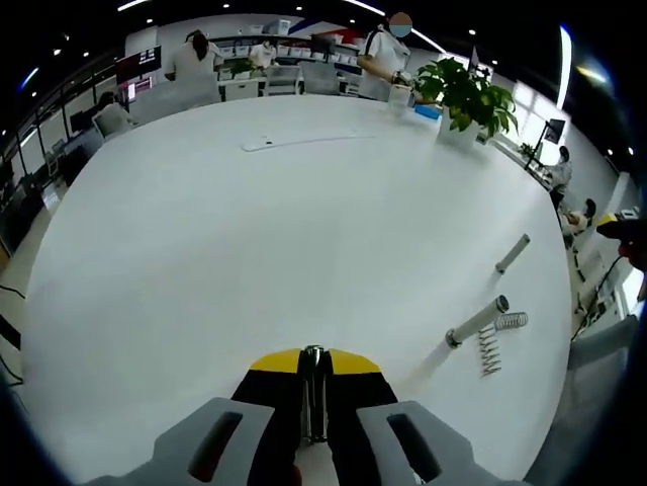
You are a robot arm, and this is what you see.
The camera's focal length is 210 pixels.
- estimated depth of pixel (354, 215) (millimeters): 221
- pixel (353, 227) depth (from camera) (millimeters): 207
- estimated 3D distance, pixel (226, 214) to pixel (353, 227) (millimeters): 128
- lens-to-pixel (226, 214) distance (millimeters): 201
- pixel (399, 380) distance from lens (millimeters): 116
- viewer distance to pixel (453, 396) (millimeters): 106
